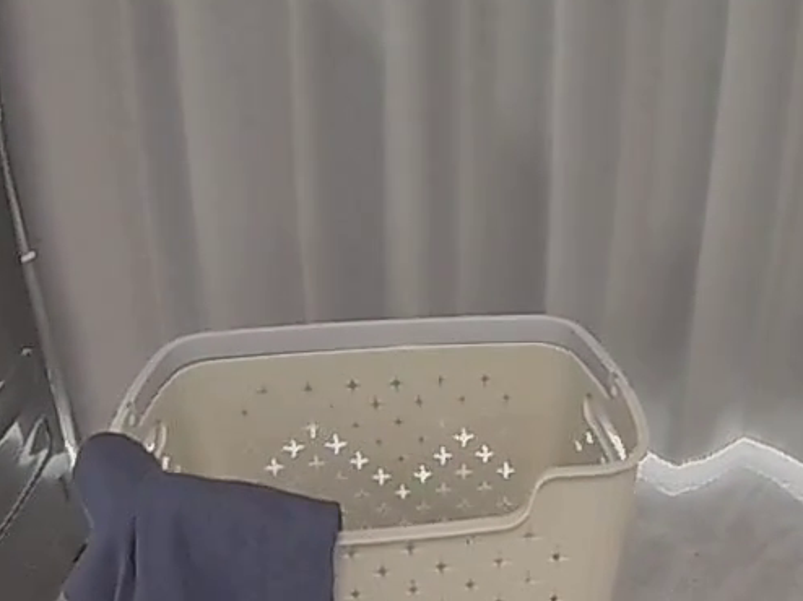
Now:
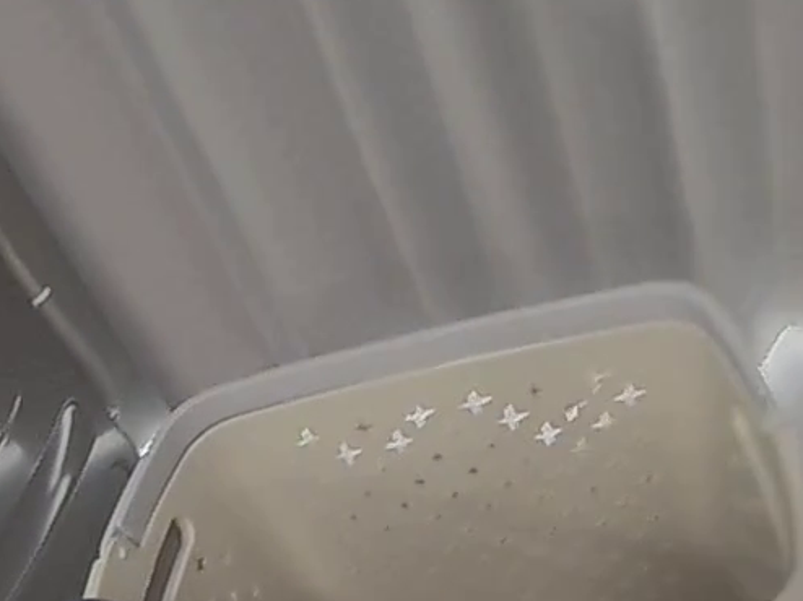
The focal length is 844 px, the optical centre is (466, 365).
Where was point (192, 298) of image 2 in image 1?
[121, 307]
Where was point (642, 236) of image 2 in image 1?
hidden
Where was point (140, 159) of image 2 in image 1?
[118, 179]
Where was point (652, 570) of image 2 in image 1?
hidden
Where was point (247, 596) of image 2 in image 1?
hidden
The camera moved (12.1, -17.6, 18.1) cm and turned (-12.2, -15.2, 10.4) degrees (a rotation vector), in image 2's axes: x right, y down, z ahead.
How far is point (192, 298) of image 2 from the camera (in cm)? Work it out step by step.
Match in image 1: (121, 307)
Lens distortion: too large to triangulate
Depth by eye ≈ 93.8 cm
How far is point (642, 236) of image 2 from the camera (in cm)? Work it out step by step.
Match in image 1: hidden, so can't triangulate
Depth by eye ≈ 79.1 cm
